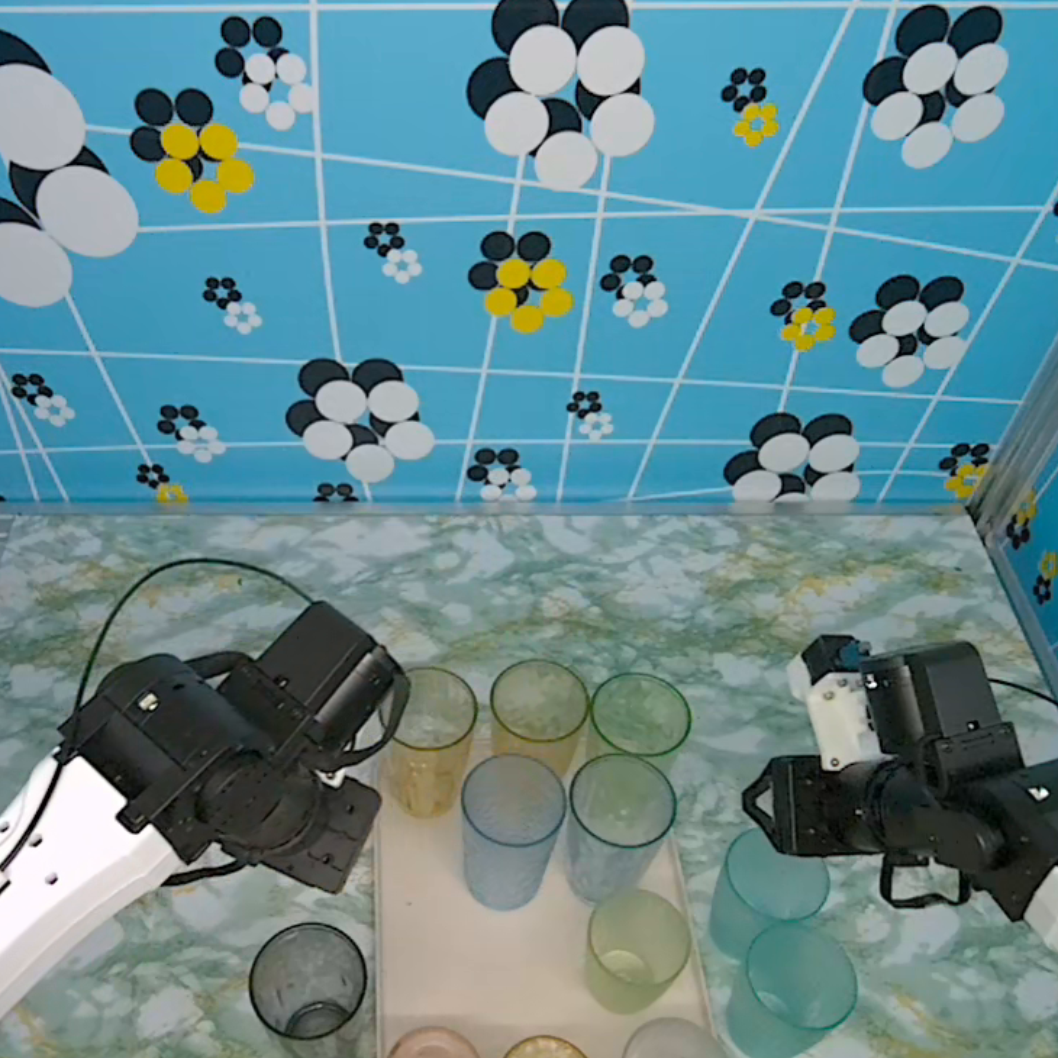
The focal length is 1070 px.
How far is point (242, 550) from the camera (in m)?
1.19
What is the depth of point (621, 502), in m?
1.27
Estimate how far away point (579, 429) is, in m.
1.20
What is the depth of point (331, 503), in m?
1.28
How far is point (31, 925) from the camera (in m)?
0.43
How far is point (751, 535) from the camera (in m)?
1.21
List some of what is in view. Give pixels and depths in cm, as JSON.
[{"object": "teal clear glass", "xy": [623, 800], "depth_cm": 87.0}, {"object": "teal glass", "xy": [805, 989], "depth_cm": 81.5}, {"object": "dark grey clear glass", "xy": [312, 1005], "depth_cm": 86.7}]
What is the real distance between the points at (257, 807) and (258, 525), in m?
0.76
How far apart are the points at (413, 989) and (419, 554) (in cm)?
48.9
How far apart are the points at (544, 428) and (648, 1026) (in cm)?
66.1
